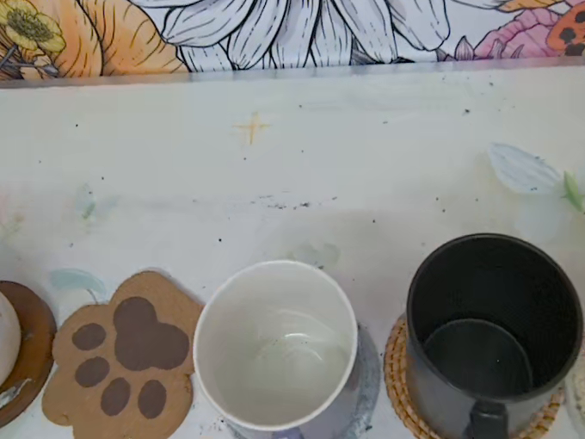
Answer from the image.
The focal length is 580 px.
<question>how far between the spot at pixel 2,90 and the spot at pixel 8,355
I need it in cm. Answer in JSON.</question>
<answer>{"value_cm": 29.0}</answer>
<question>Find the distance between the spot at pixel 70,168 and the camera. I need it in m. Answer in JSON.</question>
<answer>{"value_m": 0.506}</answer>
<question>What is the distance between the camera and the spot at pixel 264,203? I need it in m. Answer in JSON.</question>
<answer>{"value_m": 0.453}</answer>
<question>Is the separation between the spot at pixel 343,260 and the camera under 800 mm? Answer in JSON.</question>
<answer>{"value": true}</answer>
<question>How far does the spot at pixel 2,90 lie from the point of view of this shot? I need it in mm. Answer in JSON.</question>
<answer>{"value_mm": 574}</answer>
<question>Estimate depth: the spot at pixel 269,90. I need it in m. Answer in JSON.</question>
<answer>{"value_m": 0.513}</answer>
